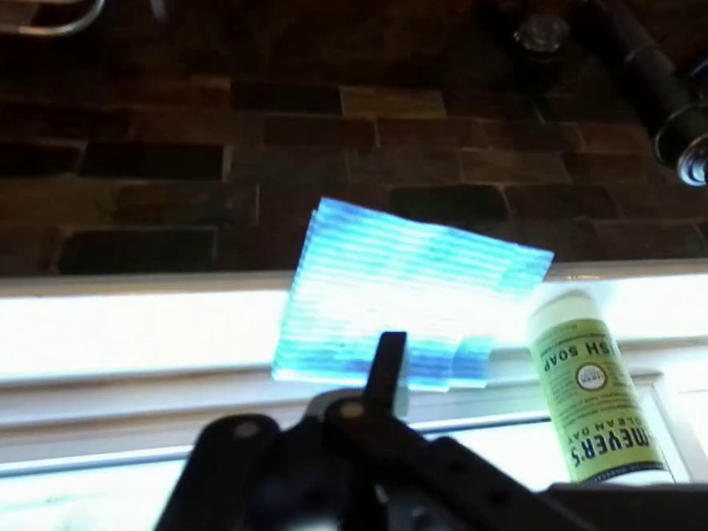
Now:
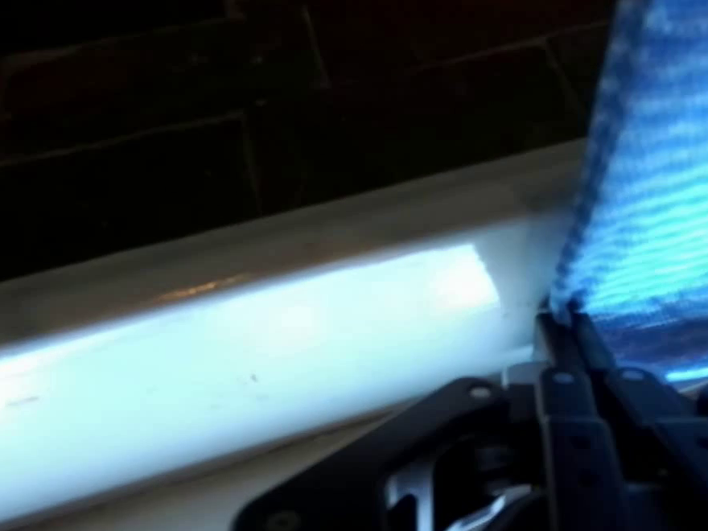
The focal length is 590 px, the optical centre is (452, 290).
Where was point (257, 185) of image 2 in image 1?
[215, 258]
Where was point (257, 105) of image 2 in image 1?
[224, 225]
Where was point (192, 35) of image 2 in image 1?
[204, 186]
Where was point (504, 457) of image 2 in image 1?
on the gripper
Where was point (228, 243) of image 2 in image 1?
[199, 278]
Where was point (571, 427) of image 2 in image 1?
on the gripper
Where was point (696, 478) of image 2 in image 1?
on the gripper
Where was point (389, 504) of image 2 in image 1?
on the gripper
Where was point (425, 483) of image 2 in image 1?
on the gripper
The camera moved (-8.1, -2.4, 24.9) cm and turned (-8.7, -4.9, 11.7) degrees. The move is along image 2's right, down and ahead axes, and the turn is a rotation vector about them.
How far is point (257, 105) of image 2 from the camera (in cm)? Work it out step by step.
In image 1: (224, 225)
Lens distortion: small
Corrected for the turn = (224, 225) rotated by (8.7, 4.9, -11.7) degrees = (258, 179)
Disparity in y = 179 − 105 = 74 px
Pixels from centre = 179 − 290 = -111 px
Depth = (focal length × move down − pixels from centre × move ahead) / disparity = (590 × (-2.4) − (-111) × 24.9) / 74 = (-1416 − (-2763.9)) / 74 = 1347.9 / 74 = 18.2 cm
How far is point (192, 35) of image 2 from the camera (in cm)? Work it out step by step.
In image 1: (204, 186)
Lens distortion: small
Corrected for the turn = (204, 186) rotated by (8.7, 4.9, -11.7) degrees = (230, 144)
Disparity in y = 144 − 35 = 109 px
Pixels from centre = 144 − 290 = -146 px
Depth = (focal length × move down − pixels from centre × move ahead) / disparity = (590 × (-2.4) − (-146) × 24.9) / 109 = (-1416 − (-3635.4)) / 109 = 2219.4 / 109 = 20.4 cm
